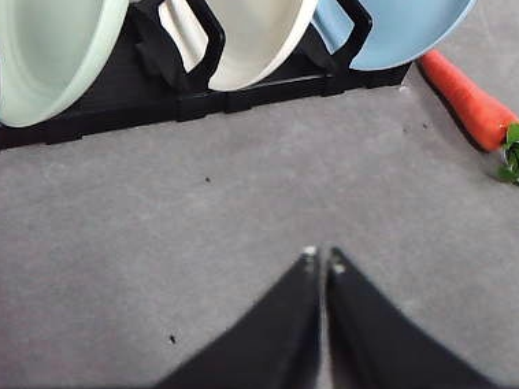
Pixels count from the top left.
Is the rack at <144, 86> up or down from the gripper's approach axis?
In the gripper frame, the vertical direction toward the rack at <144, 86> is down.
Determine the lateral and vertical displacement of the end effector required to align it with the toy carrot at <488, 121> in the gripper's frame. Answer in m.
Move 0.145 m to the right and 0.102 m down.
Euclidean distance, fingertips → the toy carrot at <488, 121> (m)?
Looks like 0.445 m.
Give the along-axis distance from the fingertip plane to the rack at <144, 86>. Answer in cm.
I'd say 34.2 cm.
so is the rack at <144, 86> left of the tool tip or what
Yes.
